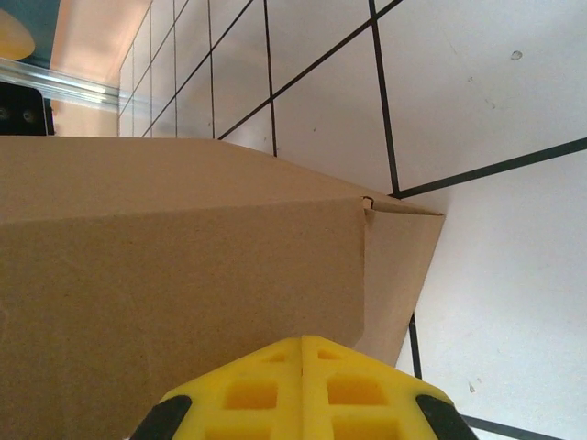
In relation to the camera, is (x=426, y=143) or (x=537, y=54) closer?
(x=537, y=54)

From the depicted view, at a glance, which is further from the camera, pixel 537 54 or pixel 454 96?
pixel 454 96

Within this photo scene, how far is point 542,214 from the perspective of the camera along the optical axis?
130mm

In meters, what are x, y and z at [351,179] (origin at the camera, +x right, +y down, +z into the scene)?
(0.033, -0.025, 0.205)

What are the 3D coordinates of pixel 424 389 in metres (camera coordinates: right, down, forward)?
(0.023, 0.029, 0.064)

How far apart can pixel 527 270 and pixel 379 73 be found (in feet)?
0.399

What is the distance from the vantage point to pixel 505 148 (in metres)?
0.141

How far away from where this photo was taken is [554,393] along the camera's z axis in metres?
0.124

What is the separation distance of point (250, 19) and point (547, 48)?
0.243 metres

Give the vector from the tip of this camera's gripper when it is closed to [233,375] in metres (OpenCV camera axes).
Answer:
(-0.014, -0.004, -0.022)

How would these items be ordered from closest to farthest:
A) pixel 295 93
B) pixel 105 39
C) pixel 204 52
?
1. pixel 295 93
2. pixel 204 52
3. pixel 105 39

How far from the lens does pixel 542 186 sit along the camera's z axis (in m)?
0.130

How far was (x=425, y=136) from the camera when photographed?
16.9cm

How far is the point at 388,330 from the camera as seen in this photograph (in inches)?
6.03

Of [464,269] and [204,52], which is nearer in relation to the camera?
[464,269]

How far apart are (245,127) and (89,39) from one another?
0.506m

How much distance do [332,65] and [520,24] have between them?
0.351 feet

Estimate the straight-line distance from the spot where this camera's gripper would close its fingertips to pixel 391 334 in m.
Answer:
0.077

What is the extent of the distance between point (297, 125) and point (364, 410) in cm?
21.3

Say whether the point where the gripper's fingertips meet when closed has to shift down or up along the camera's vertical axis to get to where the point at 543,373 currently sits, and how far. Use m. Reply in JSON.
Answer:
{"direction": "down", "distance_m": 0.019}

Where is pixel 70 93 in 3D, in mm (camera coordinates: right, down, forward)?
(-454, -264, 730)

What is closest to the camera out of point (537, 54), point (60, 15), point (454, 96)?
point (537, 54)

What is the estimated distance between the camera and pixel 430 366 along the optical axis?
0.162m

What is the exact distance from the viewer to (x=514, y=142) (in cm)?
13.8

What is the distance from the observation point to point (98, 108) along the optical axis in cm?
77.3

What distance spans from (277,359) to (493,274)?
0.105 meters

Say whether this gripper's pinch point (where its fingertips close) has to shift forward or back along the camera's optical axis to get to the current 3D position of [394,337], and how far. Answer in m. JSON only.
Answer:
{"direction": "forward", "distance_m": 0.069}
